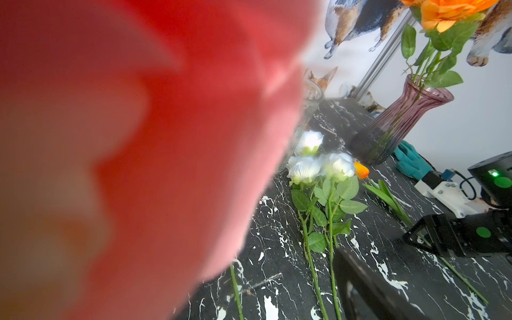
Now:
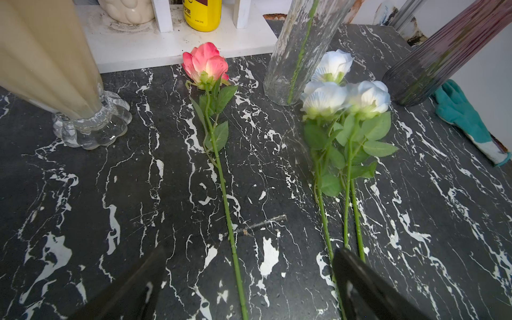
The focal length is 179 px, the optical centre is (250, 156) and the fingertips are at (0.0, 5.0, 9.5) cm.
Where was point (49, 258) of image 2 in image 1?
out of view
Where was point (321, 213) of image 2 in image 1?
[311, 269]
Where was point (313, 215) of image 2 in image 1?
[304, 271]
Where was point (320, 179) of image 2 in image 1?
[307, 237]
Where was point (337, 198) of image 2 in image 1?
[323, 253]
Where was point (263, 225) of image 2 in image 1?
[263, 284]
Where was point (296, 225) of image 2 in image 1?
[291, 281]
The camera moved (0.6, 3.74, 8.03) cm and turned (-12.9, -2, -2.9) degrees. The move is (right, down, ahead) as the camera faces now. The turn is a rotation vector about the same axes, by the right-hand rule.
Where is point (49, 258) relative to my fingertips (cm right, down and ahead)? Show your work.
In image 1: out of view, so can't triangulate
Depth ≈ 18.6 cm
Right of the camera ≈ -21.0 cm
Down from the camera ≈ 10.0 cm
Offset = (right, down, depth) − fingertips = (-21.0, 10.0, 18.6) − (0.0, 5.0, 9.5) = (-21.0, 5.0, 9.1) cm
Between the fingers? no
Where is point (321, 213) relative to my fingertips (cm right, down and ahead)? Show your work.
In image 1: (311, 269)
Lens distortion: small
Without the rotation = (311, 269) rotated by (12.9, 2, 2.9) degrees = (307, 222)
Parallax in x = 307 − 321 = -14 px
Pixels from centre = 307 − 250 = 57 px
Depth = (focal length × move right − pixels from centre × move ahead) ÷ parallax = (179 × 0.6 − 57 × 8.03) ÷ (-14) = (107.4 − 457.71) ÷ (-14) = -350.31 ÷ (-14) = 25.0 cm
Right of the camera ≈ 10.0 cm
Down from the camera ≈ 7.6 cm
Offset = (right, down, depth) − fingertips = (10.0, 7.6, 25.0) − (0.0, 5.0, 9.5) = (10.0, 2.6, 15.5) cm
Between the fingers? no
